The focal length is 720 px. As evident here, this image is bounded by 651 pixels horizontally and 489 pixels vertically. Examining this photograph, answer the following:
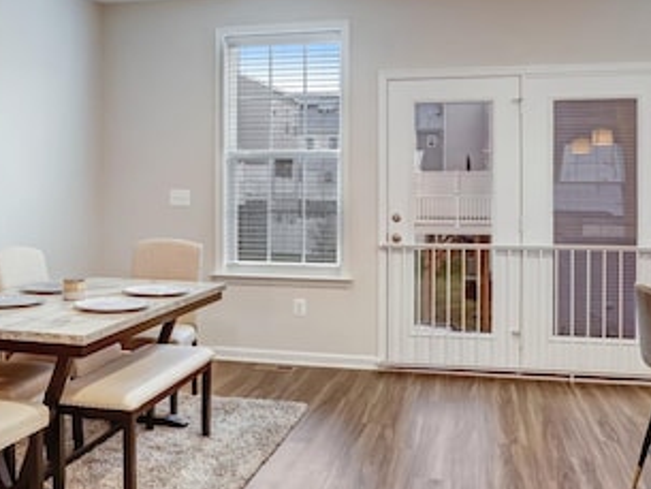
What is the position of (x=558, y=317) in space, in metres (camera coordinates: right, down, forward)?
(1.53, 0.47, 4.95)

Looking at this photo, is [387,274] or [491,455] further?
[387,274]

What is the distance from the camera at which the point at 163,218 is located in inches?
213

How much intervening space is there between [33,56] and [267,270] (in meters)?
2.19

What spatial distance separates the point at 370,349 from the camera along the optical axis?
516 centimetres

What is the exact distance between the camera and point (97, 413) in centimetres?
273

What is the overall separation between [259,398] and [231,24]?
2.69m

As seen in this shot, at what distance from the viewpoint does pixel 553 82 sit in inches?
190

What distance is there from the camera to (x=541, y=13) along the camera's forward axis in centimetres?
482

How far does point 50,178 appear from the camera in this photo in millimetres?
4833

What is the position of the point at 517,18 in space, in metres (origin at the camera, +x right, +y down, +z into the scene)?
(1.28, -1.52, 4.84)

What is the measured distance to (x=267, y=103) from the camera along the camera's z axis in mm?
5230

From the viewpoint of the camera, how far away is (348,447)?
11.8ft

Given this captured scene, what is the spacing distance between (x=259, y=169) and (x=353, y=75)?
3.17 ft

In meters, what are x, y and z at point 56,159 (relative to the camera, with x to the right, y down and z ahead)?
(-1.89, -0.60, 4.90)

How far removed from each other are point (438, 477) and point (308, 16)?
10.7 ft

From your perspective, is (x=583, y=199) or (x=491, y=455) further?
(x=583, y=199)

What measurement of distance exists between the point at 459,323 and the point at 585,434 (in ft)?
4.38

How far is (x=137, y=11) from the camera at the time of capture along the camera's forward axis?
5350 mm

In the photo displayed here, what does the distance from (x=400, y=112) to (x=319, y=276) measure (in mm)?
1290

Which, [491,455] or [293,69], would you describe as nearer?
[491,455]
